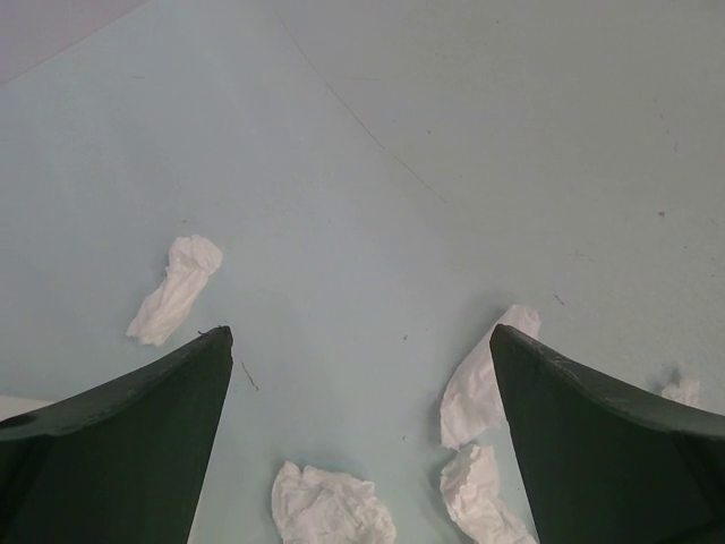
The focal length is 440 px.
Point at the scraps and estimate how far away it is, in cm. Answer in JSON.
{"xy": [331, 504], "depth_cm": 30.5}
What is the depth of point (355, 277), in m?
0.346
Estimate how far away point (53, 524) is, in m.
0.067
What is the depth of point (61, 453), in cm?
6.8
